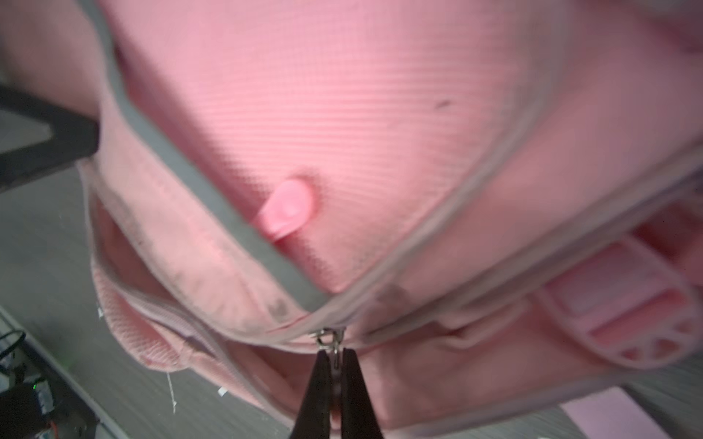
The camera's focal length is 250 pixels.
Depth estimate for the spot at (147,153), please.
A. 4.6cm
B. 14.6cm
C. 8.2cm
C
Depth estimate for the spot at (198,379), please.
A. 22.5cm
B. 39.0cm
A
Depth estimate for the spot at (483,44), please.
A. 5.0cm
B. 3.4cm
A
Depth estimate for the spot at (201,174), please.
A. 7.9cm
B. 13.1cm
A
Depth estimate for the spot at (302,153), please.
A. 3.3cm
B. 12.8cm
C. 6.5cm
C
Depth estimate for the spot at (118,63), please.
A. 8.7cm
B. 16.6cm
A
